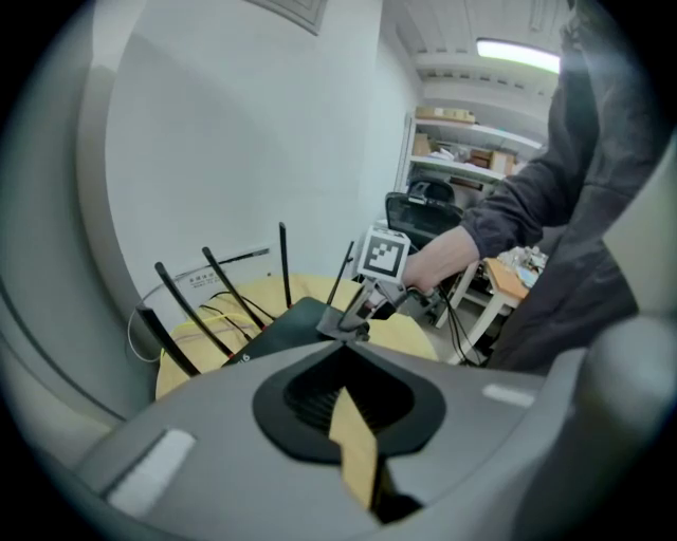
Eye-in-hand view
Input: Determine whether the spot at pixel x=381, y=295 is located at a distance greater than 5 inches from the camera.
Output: yep
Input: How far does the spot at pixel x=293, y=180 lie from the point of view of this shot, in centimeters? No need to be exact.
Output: 48
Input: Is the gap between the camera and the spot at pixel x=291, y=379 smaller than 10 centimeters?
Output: yep
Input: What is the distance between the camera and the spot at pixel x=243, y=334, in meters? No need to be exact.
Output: 0.28
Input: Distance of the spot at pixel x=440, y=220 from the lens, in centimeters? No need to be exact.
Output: 69
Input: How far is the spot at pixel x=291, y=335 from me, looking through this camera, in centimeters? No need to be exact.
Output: 27
